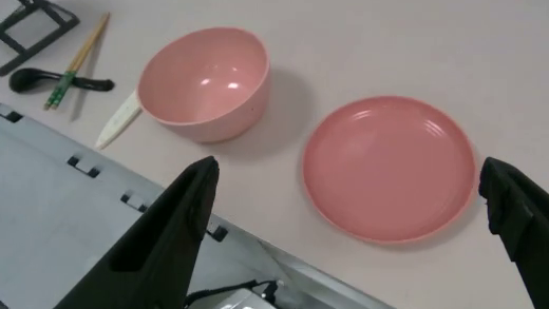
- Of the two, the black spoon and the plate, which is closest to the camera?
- The plate.
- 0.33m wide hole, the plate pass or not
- Yes.
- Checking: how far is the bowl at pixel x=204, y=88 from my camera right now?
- Around 0.425m.
